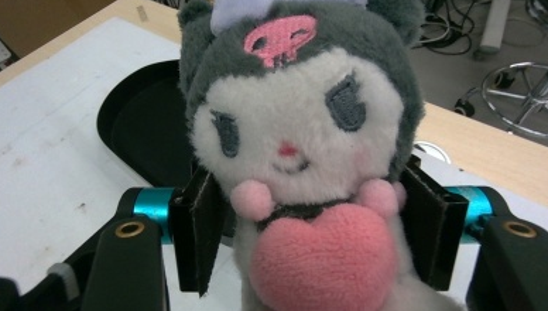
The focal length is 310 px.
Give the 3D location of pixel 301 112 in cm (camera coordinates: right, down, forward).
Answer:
(0.6, -0.9, 6.7)

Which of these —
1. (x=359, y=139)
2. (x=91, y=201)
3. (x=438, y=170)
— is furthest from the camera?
(x=91, y=201)

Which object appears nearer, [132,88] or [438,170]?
[438,170]

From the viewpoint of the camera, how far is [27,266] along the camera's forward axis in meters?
0.285

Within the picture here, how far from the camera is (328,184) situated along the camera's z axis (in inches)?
2.79

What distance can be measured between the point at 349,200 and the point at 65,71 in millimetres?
538

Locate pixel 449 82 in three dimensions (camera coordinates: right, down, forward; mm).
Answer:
(687, -284, 1206)

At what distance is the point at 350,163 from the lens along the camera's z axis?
0.070m

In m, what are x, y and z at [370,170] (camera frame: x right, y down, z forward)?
(0.023, 0.003, 0.072)

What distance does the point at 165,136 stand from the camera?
1.178ft

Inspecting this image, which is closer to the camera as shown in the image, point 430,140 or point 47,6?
point 430,140

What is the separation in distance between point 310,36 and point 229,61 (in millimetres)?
19

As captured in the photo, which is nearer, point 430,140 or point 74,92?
point 430,140

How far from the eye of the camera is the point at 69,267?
0.204 ft

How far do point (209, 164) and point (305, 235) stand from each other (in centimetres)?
3.1

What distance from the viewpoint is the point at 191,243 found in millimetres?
75

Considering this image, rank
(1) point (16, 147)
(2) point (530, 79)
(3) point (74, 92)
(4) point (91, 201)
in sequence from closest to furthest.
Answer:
(4) point (91, 201)
(1) point (16, 147)
(3) point (74, 92)
(2) point (530, 79)

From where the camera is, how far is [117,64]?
1.502ft

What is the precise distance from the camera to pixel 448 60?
1276 millimetres

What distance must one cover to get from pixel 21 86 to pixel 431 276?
0.583 m

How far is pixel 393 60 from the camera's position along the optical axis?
68 mm

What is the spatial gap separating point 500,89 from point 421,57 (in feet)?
1.057

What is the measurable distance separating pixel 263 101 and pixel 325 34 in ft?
0.065
